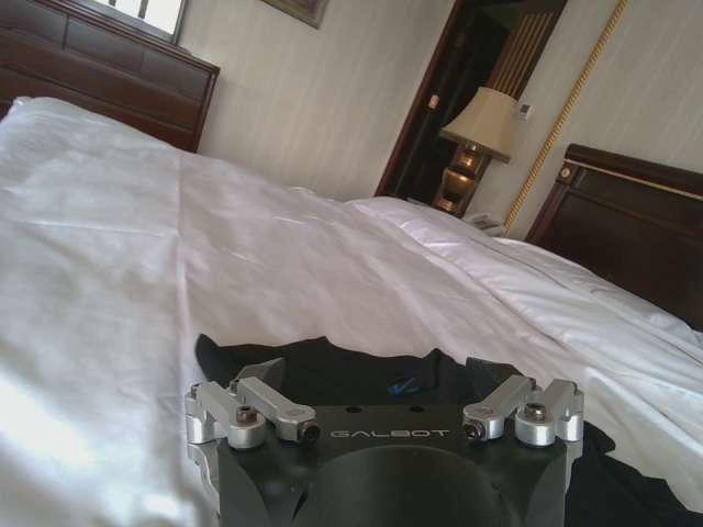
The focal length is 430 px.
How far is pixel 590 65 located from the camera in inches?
86.05

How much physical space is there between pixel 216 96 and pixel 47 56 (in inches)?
39.86

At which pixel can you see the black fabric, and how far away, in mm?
(363, 367), 489 mm

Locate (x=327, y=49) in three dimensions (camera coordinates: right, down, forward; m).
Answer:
(-0.187, -1.604, 3.140)

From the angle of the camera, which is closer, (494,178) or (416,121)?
(494,178)

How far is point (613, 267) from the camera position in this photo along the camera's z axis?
1883mm

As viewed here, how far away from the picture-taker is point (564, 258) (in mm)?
1920

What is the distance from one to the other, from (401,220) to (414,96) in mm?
2435

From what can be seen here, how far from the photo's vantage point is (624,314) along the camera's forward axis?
0.98 m

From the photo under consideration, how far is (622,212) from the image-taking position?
1881 mm

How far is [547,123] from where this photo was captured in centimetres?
234.9

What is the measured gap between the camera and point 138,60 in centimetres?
234.1

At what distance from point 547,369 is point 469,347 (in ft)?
0.53

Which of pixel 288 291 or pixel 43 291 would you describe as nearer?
pixel 43 291

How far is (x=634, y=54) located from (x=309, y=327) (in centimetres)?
227.8

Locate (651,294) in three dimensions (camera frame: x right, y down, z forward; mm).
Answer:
(1201, 98, 1735)

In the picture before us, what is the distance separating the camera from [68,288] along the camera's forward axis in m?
0.41

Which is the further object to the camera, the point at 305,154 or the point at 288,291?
the point at 305,154
